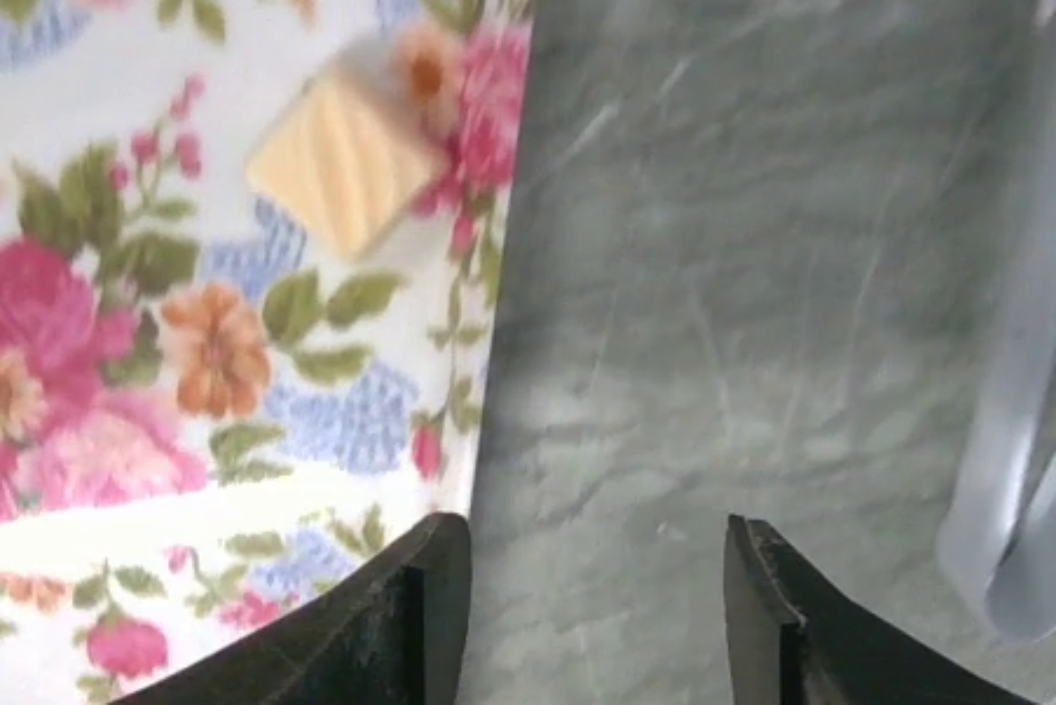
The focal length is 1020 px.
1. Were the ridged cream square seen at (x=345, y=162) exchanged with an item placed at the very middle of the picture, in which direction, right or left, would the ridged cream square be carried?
right
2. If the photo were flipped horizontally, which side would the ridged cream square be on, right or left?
right
